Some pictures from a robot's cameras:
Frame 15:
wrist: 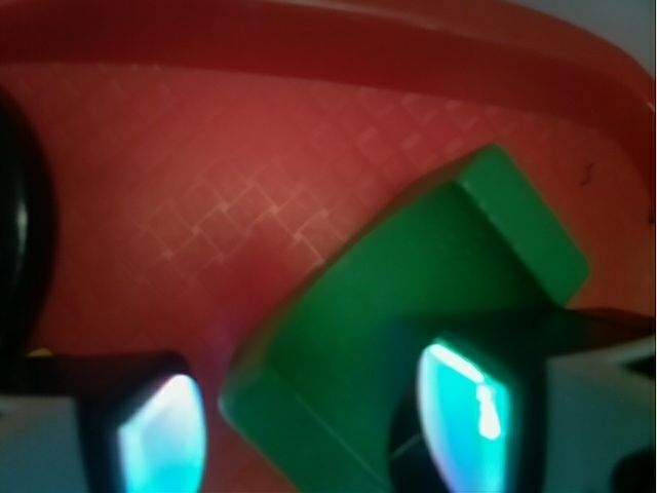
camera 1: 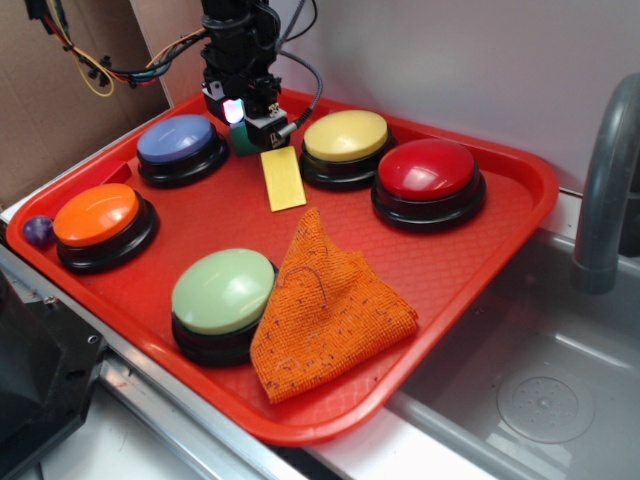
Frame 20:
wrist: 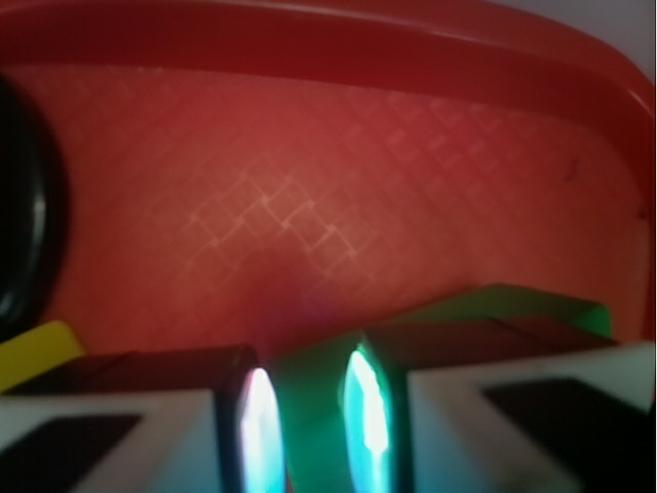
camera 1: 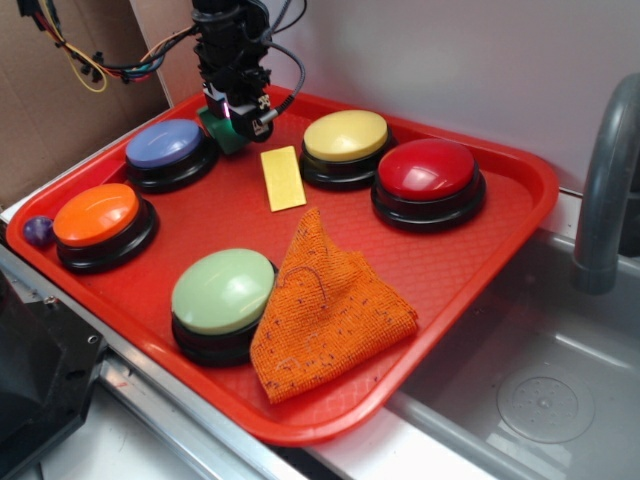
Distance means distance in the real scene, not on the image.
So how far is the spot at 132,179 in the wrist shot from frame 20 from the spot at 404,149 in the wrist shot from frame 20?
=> 69 mm.
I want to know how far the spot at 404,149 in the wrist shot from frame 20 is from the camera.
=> 88 mm.
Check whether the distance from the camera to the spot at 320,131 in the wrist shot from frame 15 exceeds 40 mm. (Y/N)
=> Y.
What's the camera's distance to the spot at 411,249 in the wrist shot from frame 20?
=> 88 mm.
